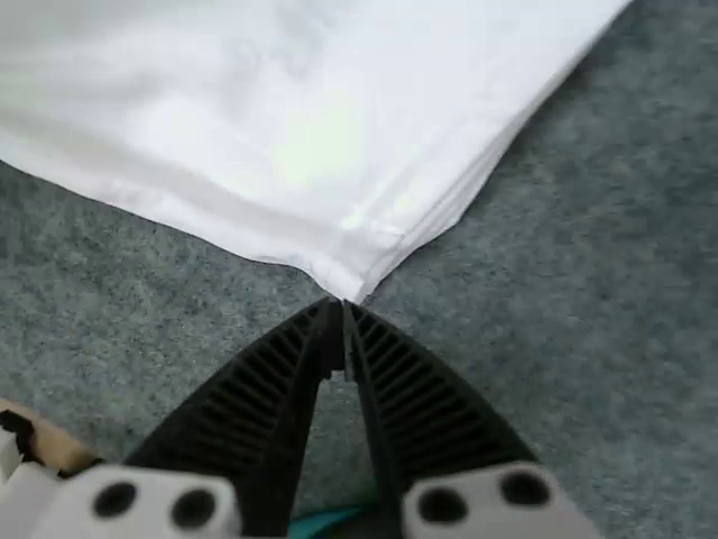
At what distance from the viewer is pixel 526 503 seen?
0.240 ft

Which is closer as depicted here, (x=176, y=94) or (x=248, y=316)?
(x=176, y=94)

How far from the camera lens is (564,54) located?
16.9 centimetres

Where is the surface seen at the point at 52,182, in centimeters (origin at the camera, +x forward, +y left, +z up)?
(20.3, 11.9, 3.2)

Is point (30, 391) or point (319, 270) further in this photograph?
point (30, 391)

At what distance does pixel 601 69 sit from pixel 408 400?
0.143 meters

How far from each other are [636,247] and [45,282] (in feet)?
0.821

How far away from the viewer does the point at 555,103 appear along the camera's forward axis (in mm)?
181

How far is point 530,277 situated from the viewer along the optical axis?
0.700ft

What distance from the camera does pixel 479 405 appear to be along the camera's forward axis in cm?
9.3

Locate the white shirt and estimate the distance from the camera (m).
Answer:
(304, 135), 0.188 m

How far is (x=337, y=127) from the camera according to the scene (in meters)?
0.186

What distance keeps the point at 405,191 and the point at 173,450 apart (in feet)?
0.428

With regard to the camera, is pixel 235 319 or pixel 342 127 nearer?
pixel 342 127

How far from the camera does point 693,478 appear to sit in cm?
26.7

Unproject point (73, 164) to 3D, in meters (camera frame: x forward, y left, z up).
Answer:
(0.198, 0.108, 0.038)

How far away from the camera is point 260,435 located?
89 millimetres

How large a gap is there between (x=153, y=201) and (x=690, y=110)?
20.3cm
